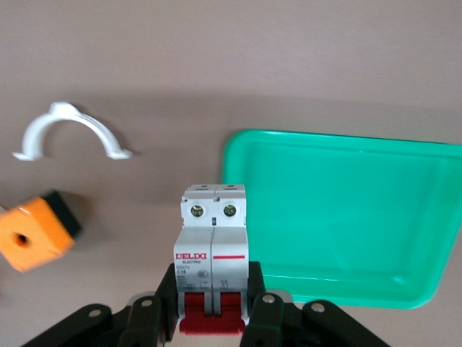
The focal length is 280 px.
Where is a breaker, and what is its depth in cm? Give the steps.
Pixel: (212, 245)
Edge pixels: (175, 259), (247, 259)
Size in pixels = 247 - 175 = 72 px
Physical size ≈ 3.7 cm
Distance from the camera = focal length × physical size / size in pixels = 280 × 3.7 / 72 = 14.4 cm
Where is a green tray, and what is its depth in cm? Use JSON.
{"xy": [354, 217], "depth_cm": 41.3}
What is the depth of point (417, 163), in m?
0.382
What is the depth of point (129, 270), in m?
0.457
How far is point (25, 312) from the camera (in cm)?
49.4
